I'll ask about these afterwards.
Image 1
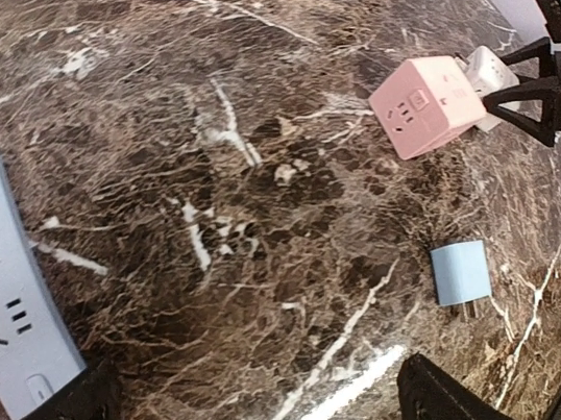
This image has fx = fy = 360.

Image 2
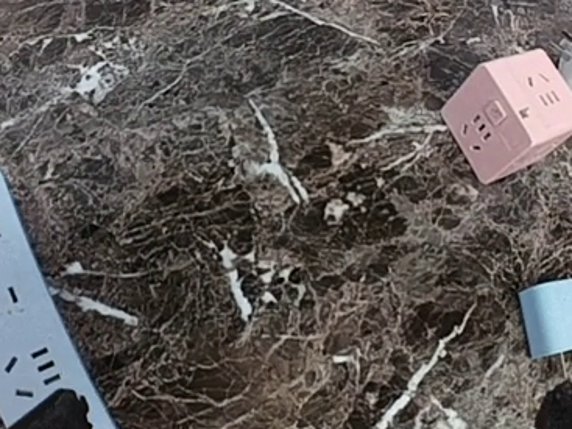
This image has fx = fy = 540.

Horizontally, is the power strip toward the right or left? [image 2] Left.
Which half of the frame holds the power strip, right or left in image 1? Left.
